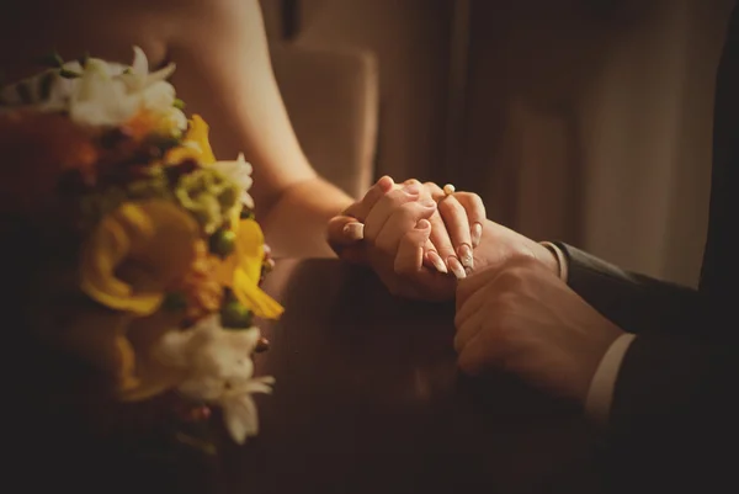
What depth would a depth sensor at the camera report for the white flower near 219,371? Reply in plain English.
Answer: I'd say 77.6 cm.
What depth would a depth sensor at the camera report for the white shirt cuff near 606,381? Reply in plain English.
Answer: I'd say 92.9 cm.
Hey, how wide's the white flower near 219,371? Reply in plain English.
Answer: Somewhere near 6.3 cm.
